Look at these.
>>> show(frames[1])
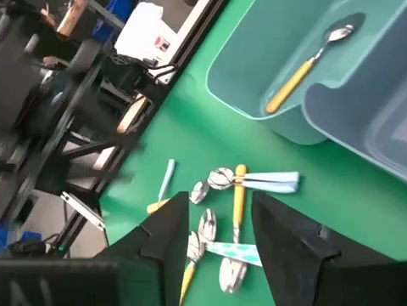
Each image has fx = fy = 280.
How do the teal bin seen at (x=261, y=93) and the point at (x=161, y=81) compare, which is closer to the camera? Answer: the teal bin seen at (x=261, y=93)
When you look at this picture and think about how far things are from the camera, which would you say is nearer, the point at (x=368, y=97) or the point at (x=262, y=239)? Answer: the point at (x=262, y=239)
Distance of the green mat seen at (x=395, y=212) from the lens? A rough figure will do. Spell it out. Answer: two hundred eighty-three millimetres
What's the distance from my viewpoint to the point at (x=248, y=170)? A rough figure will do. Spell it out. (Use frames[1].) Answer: four hundred thirty-nine millimetres
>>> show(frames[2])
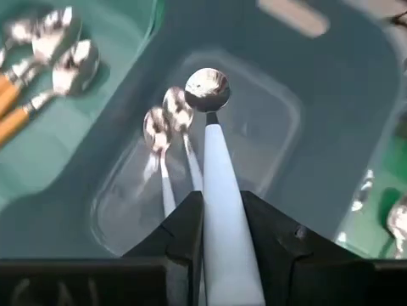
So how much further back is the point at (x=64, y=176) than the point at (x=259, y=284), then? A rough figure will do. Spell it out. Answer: one hundred thirty-two millimetres
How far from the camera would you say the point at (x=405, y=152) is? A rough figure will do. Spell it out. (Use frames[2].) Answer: two hundred ninety-eight millimetres
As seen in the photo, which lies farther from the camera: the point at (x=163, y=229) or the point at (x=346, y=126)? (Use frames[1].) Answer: the point at (x=346, y=126)
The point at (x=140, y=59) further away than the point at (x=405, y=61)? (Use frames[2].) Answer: yes
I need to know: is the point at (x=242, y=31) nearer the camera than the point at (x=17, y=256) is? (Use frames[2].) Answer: no
